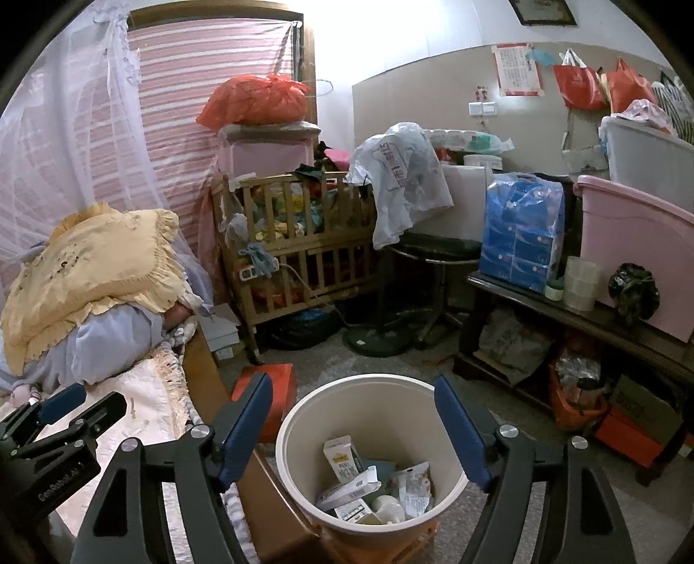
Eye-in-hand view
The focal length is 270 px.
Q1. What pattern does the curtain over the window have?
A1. It has horizontal stripes in pink, red and white.

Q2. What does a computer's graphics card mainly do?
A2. Renders images for the display

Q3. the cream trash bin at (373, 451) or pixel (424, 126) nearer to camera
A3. cream trash bin at (373, 451)

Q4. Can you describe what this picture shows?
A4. It shows a cluttered room with bedding on the left, a wooden crib full of belongings, a bench loaded with containers, and a round bin between dark gripper jaws in the foreground.

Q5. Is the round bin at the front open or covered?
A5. It is open at the top, with small boxes and packets visible inside.

